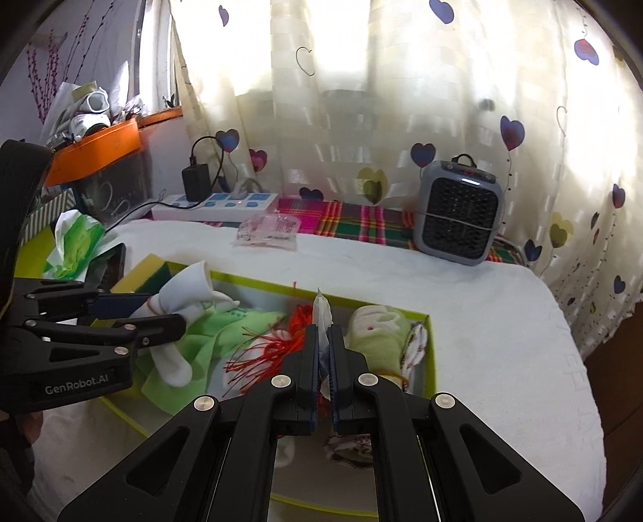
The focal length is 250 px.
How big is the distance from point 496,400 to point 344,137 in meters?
0.416

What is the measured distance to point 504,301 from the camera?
9.41 inches

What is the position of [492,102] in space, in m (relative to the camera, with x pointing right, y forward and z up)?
(0.293, 0.267, 0.281)

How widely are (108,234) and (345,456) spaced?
1.564 feet

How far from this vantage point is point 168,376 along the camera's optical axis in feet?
0.418

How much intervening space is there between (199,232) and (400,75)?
0.399 metres

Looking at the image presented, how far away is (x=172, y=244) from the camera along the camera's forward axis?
1.021 feet

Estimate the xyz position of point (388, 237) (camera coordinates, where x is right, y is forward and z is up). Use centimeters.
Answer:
(10.5, 36.5, 4.8)

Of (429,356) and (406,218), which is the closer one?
(429,356)

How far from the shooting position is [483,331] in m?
0.207

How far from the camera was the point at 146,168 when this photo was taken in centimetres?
48.2

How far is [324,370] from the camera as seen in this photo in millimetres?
108

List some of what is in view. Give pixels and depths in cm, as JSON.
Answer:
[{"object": "pale green rolled towel", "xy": [382, 333], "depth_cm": 15.2}, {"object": "light green cloth", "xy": [224, 325], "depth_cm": 17.0}]

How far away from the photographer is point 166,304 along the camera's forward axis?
5.67 inches

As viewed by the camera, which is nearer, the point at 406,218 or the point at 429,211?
the point at 429,211

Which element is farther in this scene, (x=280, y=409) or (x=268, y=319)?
(x=268, y=319)

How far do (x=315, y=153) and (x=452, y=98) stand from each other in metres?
0.255

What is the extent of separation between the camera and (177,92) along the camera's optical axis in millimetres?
378
